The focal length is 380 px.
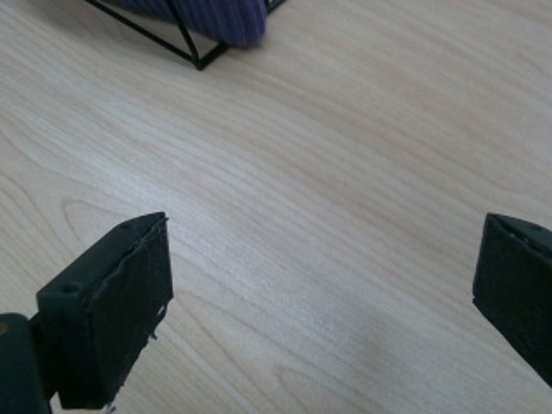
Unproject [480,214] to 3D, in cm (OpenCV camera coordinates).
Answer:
(9.4, 0.4, 16.9)

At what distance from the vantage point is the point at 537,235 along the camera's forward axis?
7.8cm

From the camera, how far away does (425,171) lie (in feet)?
0.59

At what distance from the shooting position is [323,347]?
0.14 meters

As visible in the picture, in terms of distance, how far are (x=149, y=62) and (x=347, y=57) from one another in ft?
0.37

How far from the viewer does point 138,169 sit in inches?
6.98

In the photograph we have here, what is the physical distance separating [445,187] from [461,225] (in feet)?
0.07

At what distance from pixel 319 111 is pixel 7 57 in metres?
0.17

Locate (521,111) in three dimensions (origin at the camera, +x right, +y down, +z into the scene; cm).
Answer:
(13.4, -5.2, 19.8)

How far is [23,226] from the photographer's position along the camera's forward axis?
0.16m

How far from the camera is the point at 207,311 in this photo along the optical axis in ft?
0.49

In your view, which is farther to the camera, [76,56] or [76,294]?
[76,56]

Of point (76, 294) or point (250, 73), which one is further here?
point (250, 73)

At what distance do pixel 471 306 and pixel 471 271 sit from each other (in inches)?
0.59

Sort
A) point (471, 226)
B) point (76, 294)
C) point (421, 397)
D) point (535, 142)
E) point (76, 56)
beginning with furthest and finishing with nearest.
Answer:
point (76, 56) > point (535, 142) > point (471, 226) > point (421, 397) > point (76, 294)

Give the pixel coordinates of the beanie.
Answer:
[209,18]

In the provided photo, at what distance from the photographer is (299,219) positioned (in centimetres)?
16.7

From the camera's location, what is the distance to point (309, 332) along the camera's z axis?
145mm
